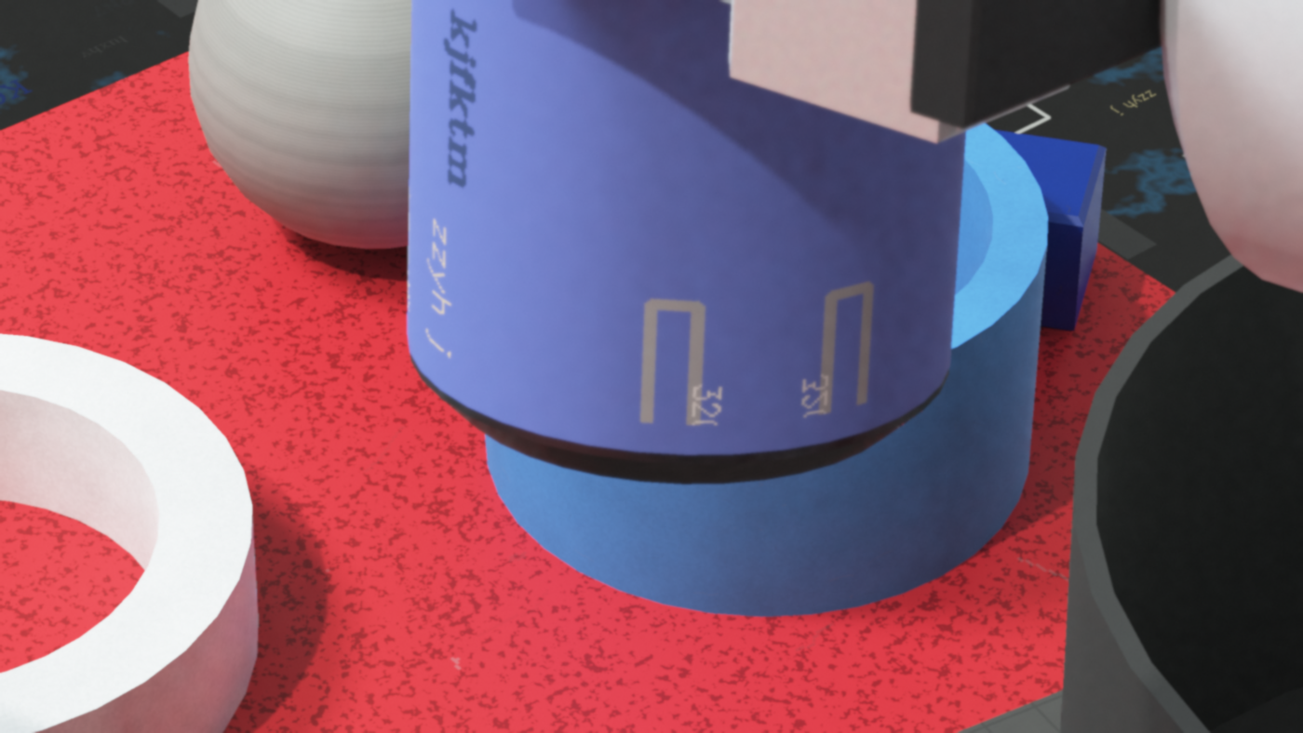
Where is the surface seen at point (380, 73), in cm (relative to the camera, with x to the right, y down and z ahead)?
(-4.7, -5.1, 75.4)

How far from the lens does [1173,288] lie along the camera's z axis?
213.4 cm

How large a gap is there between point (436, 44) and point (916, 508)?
0.32 meters

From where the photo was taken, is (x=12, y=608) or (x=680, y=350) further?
(x=12, y=608)

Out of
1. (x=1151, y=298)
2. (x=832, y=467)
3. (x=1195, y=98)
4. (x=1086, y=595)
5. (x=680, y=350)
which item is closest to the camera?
(x=1195, y=98)

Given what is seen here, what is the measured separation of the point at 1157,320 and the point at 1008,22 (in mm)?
301

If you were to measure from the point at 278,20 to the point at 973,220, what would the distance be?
0.412 ft

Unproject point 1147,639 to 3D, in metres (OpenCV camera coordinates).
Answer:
(0.075, 0.041, 0.659)

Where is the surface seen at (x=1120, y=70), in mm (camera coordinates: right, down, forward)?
(245, -155, 2287)

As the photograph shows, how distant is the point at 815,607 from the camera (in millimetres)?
718

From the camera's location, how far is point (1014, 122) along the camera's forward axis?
2.25m

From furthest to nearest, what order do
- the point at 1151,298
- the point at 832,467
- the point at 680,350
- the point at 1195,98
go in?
the point at 1151,298 → the point at 832,467 → the point at 680,350 → the point at 1195,98

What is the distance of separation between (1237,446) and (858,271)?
0.873 ft

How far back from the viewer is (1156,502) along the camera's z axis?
2.111ft

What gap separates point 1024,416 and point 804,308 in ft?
1.10

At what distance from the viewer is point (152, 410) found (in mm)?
721

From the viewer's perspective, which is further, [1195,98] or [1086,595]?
[1086,595]

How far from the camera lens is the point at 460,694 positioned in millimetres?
702

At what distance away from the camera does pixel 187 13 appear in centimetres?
232.0

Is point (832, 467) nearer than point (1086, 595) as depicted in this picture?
No

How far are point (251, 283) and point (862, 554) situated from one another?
0.456 feet

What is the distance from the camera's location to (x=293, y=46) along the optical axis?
29.76 inches

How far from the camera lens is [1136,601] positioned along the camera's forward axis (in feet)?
2.13
